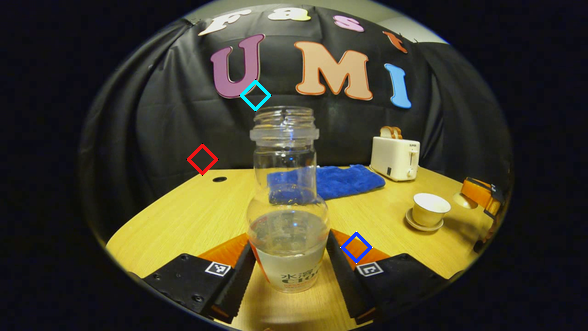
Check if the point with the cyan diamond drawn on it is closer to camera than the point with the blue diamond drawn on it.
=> No
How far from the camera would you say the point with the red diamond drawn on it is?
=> It's about 0.534 m away.
